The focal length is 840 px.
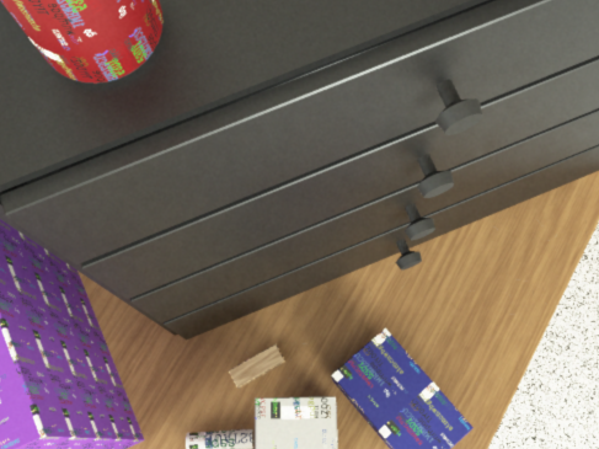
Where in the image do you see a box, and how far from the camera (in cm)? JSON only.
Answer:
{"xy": [12, 343], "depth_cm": 62.1}

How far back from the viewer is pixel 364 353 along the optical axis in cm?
83.8

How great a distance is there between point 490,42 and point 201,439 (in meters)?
0.57

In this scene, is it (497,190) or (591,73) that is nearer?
(591,73)

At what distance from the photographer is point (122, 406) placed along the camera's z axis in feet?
2.85

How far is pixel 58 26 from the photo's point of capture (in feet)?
1.21

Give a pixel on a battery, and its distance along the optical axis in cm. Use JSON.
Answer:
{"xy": [220, 441], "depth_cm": 87.6}

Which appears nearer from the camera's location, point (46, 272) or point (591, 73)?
point (591, 73)

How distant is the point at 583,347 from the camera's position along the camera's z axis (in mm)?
1681

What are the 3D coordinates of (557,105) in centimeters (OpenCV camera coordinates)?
(19.6, -9.0, 63.1)

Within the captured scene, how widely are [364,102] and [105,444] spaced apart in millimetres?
474

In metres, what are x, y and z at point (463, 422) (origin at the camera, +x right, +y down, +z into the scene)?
(0.159, 0.193, 0.816)

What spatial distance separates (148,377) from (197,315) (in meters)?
0.14

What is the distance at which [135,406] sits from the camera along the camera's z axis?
91.1 centimetres

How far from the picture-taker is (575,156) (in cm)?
82.5

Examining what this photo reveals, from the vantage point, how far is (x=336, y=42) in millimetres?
429

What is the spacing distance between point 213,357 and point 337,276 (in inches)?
6.41

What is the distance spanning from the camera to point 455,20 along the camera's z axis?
43.9 centimetres

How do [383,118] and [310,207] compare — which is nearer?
[383,118]
